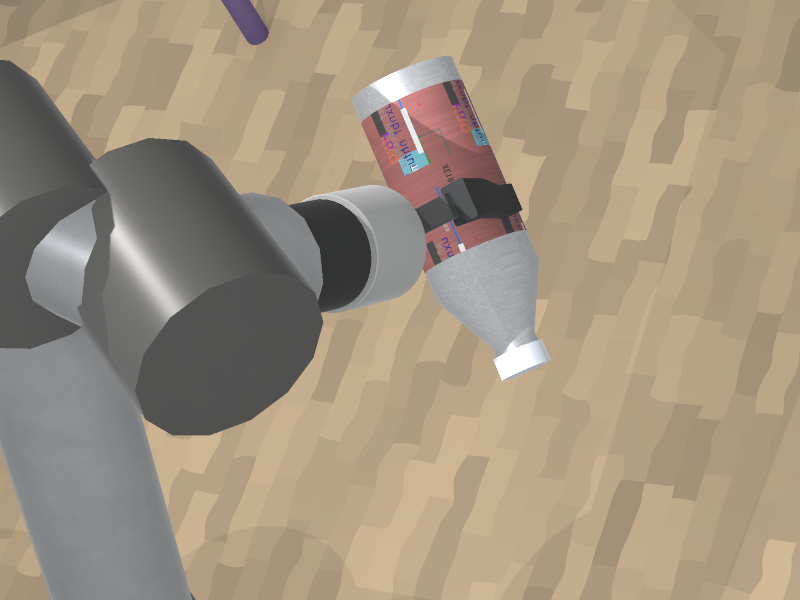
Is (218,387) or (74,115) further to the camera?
(74,115)

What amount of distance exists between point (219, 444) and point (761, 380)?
1.948ft

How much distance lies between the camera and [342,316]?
340.4 centimetres

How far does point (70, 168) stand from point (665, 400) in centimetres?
171.5

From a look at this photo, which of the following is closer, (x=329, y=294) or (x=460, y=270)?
(x=329, y=294)

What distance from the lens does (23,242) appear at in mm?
1547

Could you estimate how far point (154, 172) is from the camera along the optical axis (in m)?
1.56

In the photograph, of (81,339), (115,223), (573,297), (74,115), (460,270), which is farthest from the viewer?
(74,115)

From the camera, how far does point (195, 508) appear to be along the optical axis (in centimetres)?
333.5

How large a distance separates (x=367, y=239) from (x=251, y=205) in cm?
9.1

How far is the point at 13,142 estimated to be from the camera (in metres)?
1.56

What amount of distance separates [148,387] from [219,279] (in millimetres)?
66

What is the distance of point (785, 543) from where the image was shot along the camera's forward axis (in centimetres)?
307.1

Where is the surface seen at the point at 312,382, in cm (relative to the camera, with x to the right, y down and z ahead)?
(-9.4, 8.8, 337.0)

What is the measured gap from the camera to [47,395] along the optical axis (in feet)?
5.43

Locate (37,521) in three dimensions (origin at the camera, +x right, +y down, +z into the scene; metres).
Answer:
(-0.202, 0.123, 1.752)

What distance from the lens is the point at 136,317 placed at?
4.966 ft

